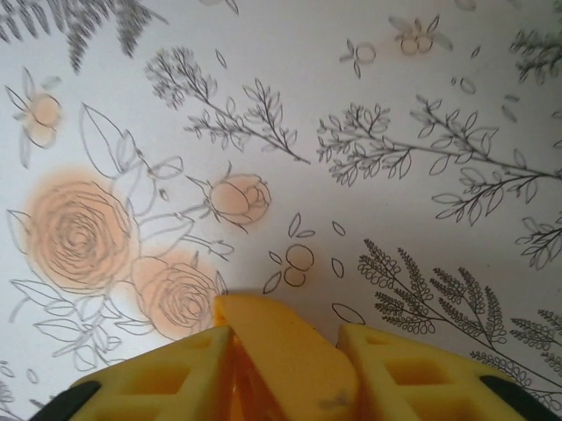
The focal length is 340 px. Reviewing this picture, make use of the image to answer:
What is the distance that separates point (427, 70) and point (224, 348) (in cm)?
9.3

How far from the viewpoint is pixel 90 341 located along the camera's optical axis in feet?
0.385

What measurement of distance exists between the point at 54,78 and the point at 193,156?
0.180 ft

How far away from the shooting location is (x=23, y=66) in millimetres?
114

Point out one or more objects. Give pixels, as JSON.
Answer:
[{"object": "red-orange lego", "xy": [234, 386]}]

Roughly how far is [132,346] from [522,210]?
130 mm

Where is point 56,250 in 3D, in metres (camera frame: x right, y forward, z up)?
(-0.078, 0.117, -0.014)

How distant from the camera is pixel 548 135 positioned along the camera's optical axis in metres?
0.096

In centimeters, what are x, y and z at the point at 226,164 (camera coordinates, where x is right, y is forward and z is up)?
(-1.8, 10.8, 1.4)

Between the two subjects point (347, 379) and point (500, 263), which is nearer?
point (347, 379)

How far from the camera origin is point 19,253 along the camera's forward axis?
0.118m

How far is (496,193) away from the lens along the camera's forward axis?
9.9 centimetres

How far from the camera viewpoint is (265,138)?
0.347 feet

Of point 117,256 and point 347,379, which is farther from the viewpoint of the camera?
point 117,256

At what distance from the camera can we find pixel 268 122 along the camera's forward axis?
10.5 cm

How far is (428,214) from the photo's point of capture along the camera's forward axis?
10.2 centimetres

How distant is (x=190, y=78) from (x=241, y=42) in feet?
0.064

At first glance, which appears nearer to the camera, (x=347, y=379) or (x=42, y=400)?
(x=347, y=379)
